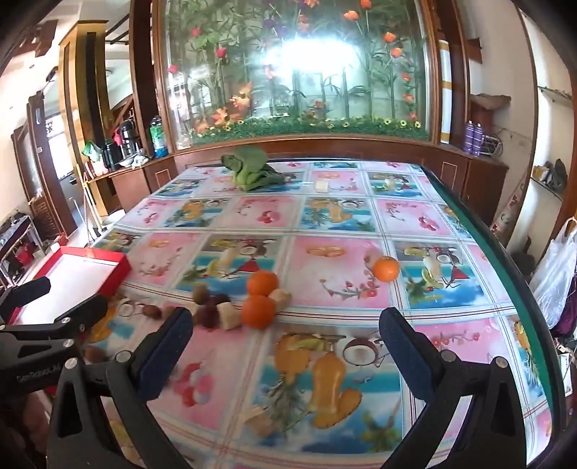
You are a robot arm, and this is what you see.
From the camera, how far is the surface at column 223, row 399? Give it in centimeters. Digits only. 15.0
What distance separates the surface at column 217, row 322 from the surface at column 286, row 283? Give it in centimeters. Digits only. 9.4
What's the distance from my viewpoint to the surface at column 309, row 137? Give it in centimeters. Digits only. 119.6
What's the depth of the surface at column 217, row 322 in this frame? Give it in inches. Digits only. 8.5
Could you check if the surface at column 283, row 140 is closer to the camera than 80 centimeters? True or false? false
